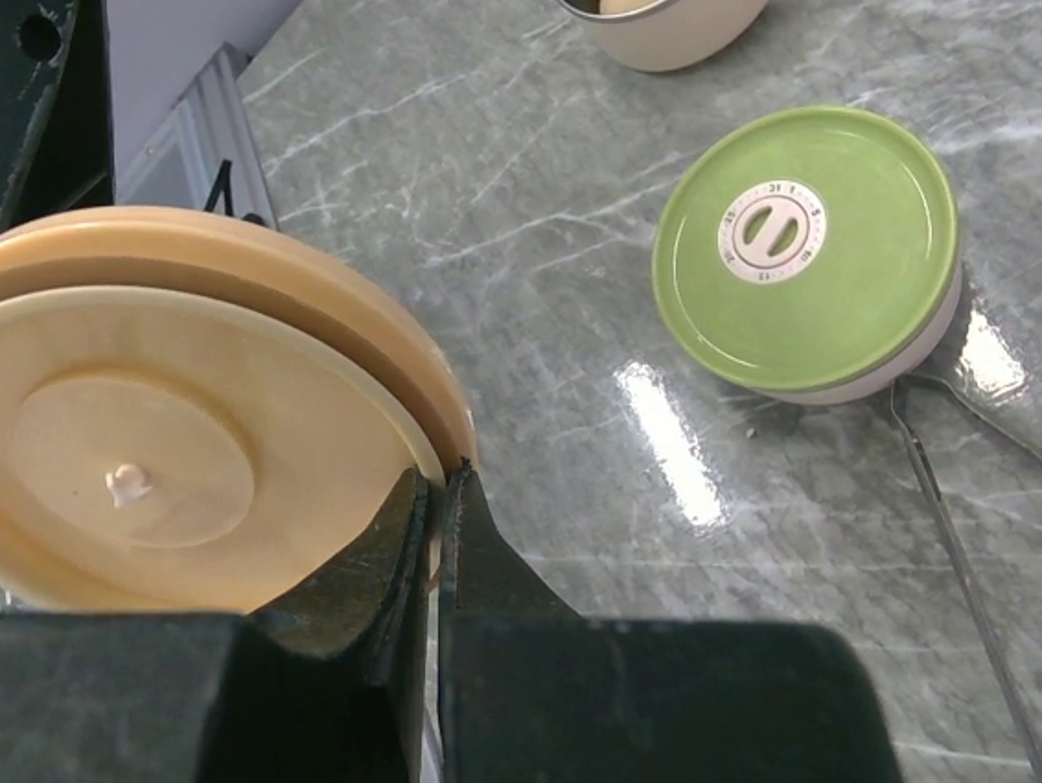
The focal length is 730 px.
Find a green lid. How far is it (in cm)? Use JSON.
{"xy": [807, 242], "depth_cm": 28.7}
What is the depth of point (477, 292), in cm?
47.2
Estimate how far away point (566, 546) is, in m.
0.410
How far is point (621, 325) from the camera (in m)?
0.407
